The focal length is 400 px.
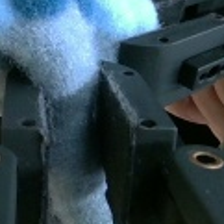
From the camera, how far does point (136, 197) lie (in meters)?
0.08

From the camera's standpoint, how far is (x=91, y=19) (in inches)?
4.07

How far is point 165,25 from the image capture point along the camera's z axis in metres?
0.15

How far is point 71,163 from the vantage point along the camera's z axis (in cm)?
9.3

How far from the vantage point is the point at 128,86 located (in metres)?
0.09

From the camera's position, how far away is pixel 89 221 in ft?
0.30

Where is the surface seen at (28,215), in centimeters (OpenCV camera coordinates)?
(-1.6, 2.0, 7.8)

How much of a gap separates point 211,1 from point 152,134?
0.11 m

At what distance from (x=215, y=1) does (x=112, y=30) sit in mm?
77

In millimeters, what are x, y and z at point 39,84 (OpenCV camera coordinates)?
(-16, -6, 90)

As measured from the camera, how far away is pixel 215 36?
0.13 m

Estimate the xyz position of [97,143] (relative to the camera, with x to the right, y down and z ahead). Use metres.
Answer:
(-0.004, 0.007, 0.096)

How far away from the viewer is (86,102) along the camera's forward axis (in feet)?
0.31

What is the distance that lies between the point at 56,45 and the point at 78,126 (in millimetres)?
20

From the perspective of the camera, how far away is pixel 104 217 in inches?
3.70
